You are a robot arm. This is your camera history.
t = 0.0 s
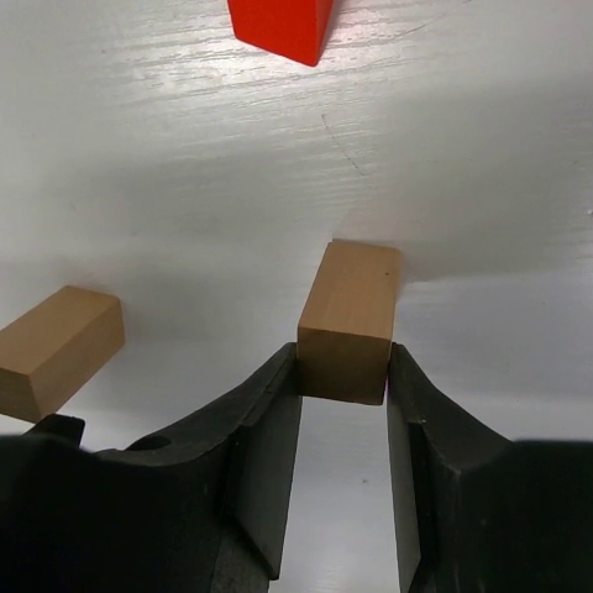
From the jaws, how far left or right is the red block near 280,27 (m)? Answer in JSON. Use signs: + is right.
{"right_m": -0.017}

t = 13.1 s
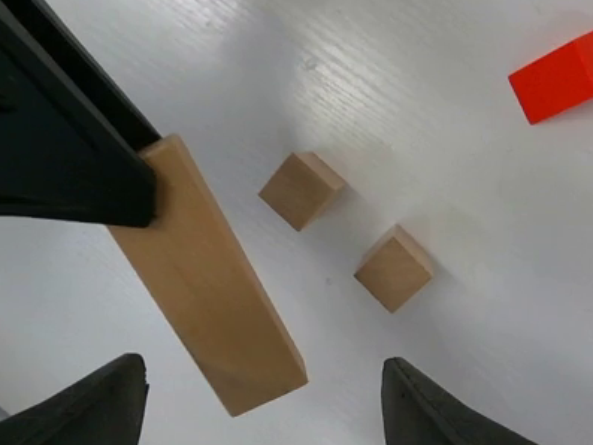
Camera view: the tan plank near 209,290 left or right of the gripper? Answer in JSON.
{"estimate": "left"}

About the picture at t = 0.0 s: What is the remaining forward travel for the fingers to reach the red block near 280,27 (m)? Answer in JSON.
{"estimate_m": 0.056}

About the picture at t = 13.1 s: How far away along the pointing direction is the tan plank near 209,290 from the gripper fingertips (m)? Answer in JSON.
{"estimate_m": 0.014}

